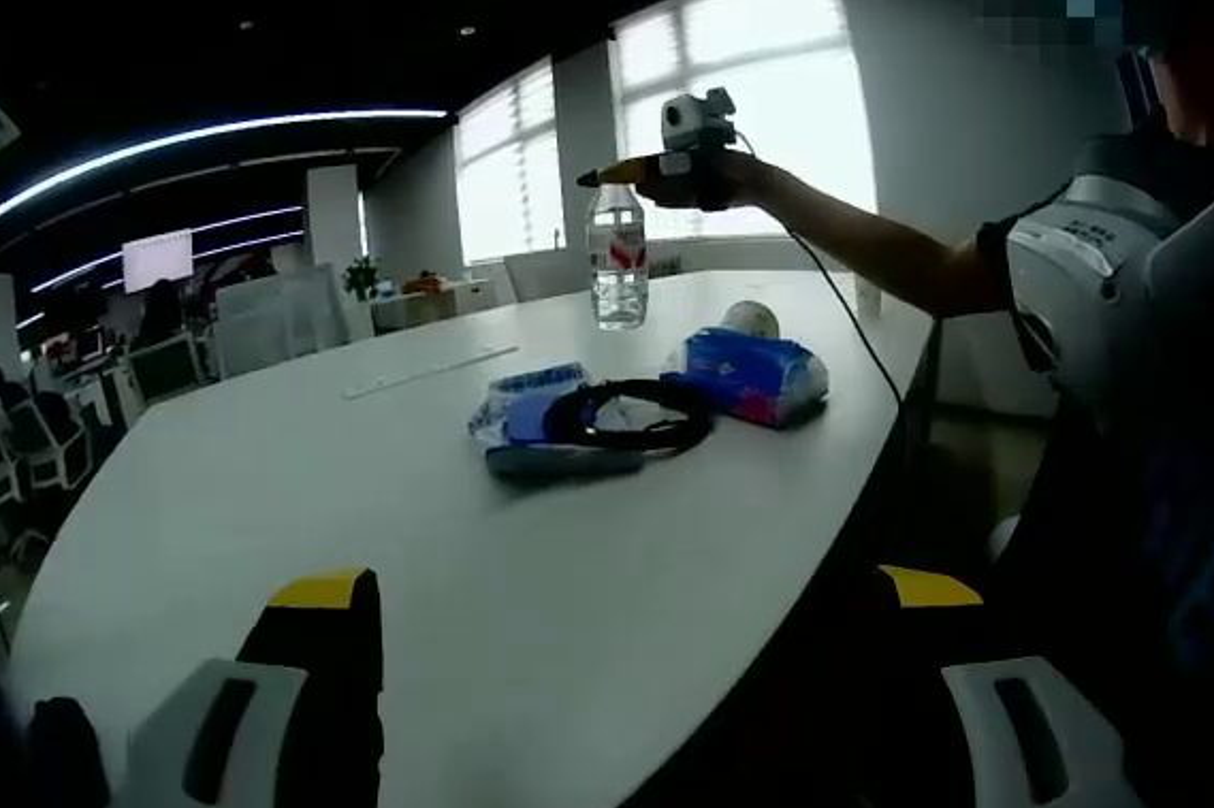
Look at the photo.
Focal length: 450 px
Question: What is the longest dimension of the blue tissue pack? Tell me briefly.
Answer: I'd put the blue tissue pack at 14.2 centimeters.

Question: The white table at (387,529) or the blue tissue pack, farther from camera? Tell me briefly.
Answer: It's the blue tissue pack.

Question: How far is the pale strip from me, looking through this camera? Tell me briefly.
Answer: About 60.8 centimeters from the camera.

